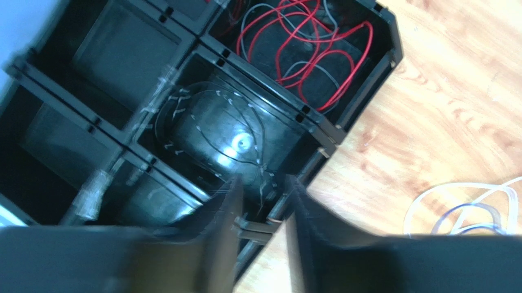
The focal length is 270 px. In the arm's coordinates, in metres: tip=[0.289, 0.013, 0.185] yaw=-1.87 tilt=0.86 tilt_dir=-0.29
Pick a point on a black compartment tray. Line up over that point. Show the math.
Black compartment tray: pixel (257, 82)
Where the gripper would land: (266, 162)
Error right in the picture ≈ -0.008 m
Error up in the picture ≈ 0.078 m
Picture right, in the arm's axes = (cos(yaw), sin(yaw)) = (cos(-1.87), sin(-1.87)) = (-0.295, -0.956)
Picture up, in the arm's axes = (-sin(yaw), cos(yaw)) = (0.956, -0.295)
Move = error right * picture right + error up * picture up = -0.008 * (-0.295, -0.956) + 0.078 * (0.956, -0.295) = (0.077, -0.015) m
Target = tip + move = (0.289, 0.013) + (0.077, -0.015) = (0.366, -0.002) m
Length of the move = sqrt(0.077^2 + (-0.015)^2) = 0.078 m
Already lined up (within 0.02 m)? 0.078 >= 0.02, so no
